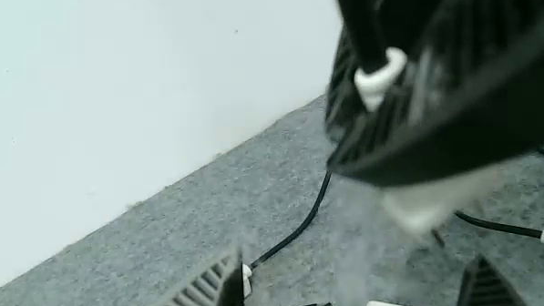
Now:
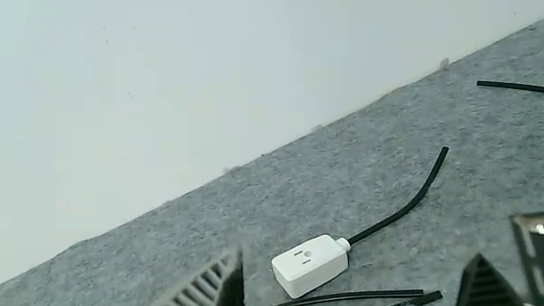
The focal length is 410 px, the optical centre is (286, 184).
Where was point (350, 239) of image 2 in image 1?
[252, 263]
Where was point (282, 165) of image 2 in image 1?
[185, 196]
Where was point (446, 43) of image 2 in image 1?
[327, 69]
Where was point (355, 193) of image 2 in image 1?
[255, 218]
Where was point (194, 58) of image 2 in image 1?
[82, 100]
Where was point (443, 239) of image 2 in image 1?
[332, 254]
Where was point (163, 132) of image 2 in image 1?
[55, 176]
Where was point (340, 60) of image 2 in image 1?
[232, 91]
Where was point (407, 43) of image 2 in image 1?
[292, 71]
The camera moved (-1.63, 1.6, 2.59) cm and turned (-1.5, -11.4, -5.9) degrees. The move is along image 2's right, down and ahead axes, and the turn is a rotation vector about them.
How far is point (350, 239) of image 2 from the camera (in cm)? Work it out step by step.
Match in image 1: (252, 263)
Lens distortion: small
With the camera's turn undone = (252, 263) rotated by (1.5, 11.4, 5.9) degrees = (326, 252)
Shift in x = 326 - 350 = -24 px
Pixels from centre = 326 - 286 = 40 px
Depth = (focal length · move right - pixels from centre · move ahead) / shift = (410 · (-1.63) - 40 · 2.59) / (-24) = (-668.3 - 103.6) / (-24) = -771.9 / (-24) = 32.2 cm
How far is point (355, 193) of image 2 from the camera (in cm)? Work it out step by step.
Match in image 1: (255, 218)
Lens distortion: small
With the camera's turn undone = (255, 218) rotated by (1.5, 11.4, 5.9) degrees = (334, 208)
Shift in x = 334 - 355 = -21 px
Pixels from centre = 334 - 286 = 48 px
Depth = (focal length · move right - pixels from centre · move ahead) / shift = (410 · (-1.63) - 48 · 2.59) / (-21) = (-668.3 - 124.32) / (-21) = -792.62 / (-21) = 37.7 cm
